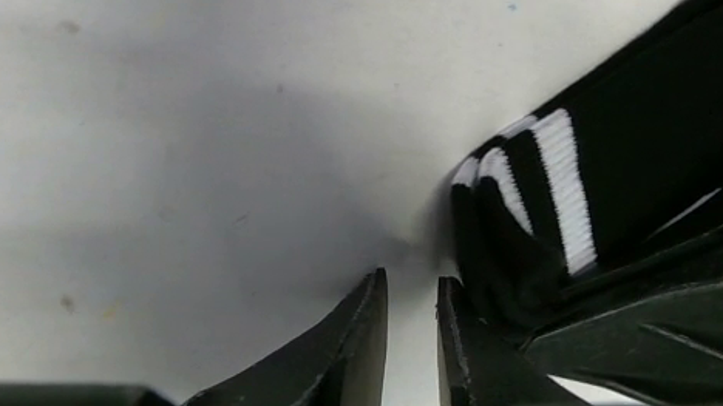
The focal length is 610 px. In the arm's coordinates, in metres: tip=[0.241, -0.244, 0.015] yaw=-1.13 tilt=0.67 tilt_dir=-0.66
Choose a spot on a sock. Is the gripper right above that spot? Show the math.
Sock: at (665, 124)
Spot straight below the gripper: (395, 273)
Error right in the image ≈ 0.084 m
Error up in the image ≈ 0.024 m
Image right, in the arm's axes = (cos(yaw), sin(yaw)) = (cos(-1.13), sin(-1.13)) = (0.427, -0.904)
Image up, in the arm's axes = (-sin(yaw), cos(yaw)) = (0.904, 0.427)
Move = error right × image right + error up × image up = 0.084 × (0.427, -0.904) + 0.024 × (0.904, 0.427) = (0.058, -0.066) m
Goal = tip + move = (0.241, -0.244) + (0.058, -0.066) = (0.299, -0.310) m
Distance to move = √(0.058² + (-0.066)²) = 0.088 m
Lined up (within 0.02 m)? 0.088 ≥ 0.02, so no
